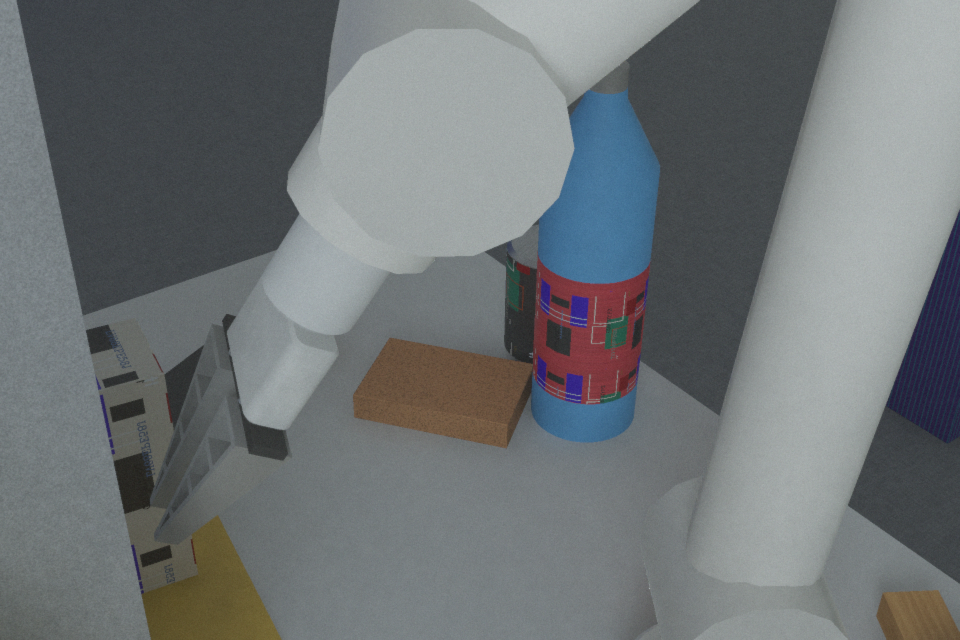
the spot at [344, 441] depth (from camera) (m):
0.991
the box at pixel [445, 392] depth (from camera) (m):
1.006
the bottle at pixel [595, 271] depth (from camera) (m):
0.900
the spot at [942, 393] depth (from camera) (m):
2.204
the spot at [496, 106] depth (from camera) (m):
0.460
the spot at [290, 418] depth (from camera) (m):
0.568
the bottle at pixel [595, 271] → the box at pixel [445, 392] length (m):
0.184
